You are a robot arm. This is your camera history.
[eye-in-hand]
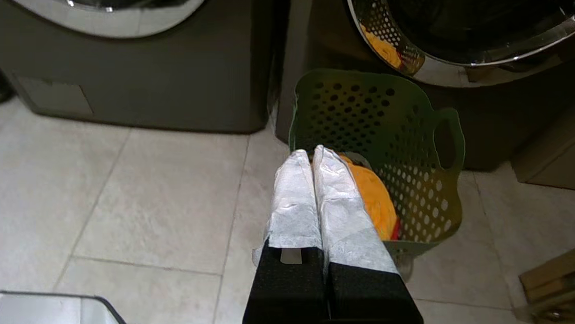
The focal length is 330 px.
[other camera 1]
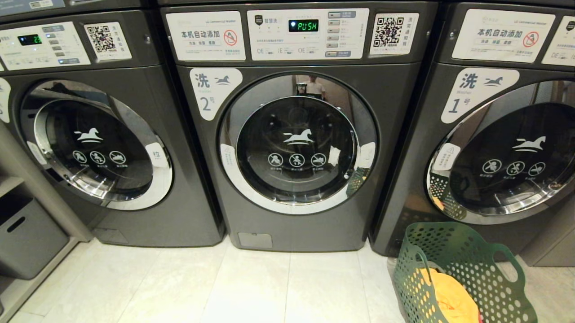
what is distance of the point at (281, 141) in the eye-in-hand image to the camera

approx. 98.5 centimetres

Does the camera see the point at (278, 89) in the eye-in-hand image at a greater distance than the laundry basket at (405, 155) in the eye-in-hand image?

yes

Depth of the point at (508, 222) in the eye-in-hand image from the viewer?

approx. 89.5 centimetres

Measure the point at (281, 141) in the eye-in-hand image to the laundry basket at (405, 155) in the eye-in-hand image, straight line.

approx. 37.6 centimetres

